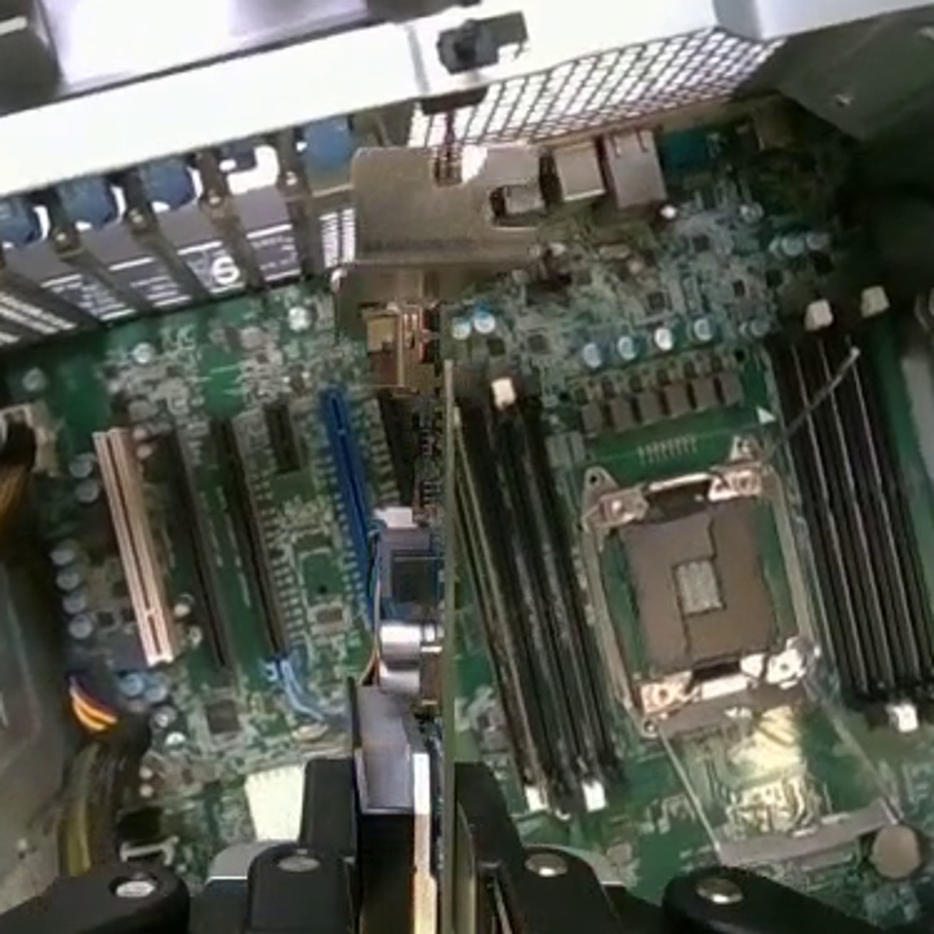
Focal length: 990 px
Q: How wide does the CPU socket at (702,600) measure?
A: 7.8 centimetres.
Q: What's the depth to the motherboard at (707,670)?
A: 35.8 centimetres.
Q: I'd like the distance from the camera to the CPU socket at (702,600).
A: 35.9 centimetres.
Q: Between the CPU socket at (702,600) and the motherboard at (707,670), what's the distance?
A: 2.5 centimetres.
